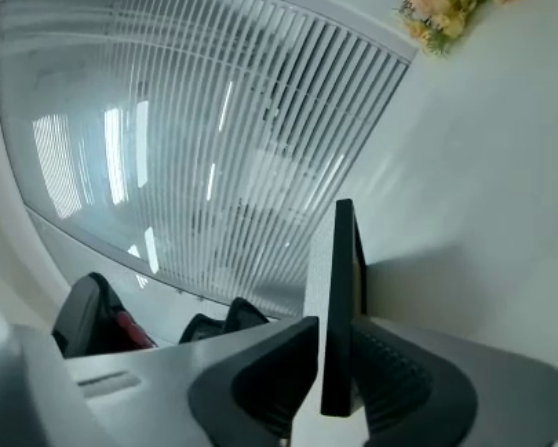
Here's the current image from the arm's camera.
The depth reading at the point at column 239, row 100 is 0.443 m.
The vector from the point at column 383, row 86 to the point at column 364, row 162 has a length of 0.176 m.
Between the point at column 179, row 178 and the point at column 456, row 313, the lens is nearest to the point at column 456, row 313.
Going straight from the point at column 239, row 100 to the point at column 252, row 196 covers 0.257 m.
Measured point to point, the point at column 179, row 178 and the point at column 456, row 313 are 0.680 m apart.
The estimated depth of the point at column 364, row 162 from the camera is 0.381 m.
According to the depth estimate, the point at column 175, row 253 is 0.836 m from the camera.
